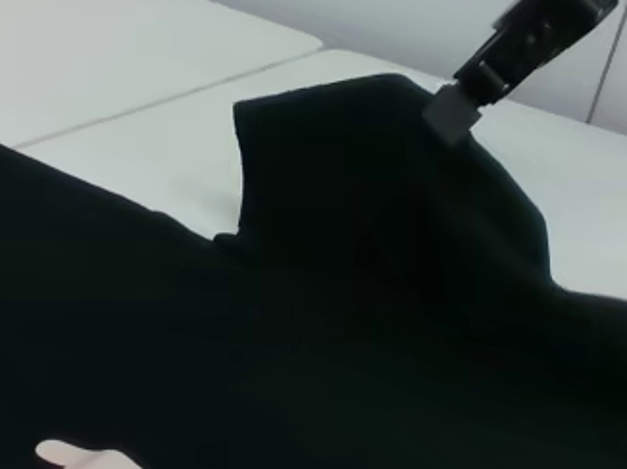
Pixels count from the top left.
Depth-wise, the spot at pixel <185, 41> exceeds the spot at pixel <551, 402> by 14.7 inches.
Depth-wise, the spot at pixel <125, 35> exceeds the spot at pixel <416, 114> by 13.3 inches.
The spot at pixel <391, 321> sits 18.9 inches from the camera.
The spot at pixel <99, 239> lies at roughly 19.8 inches from the camera.
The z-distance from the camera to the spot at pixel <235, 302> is 18.6 inches.
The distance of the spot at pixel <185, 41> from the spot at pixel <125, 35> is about 1.7 inches.
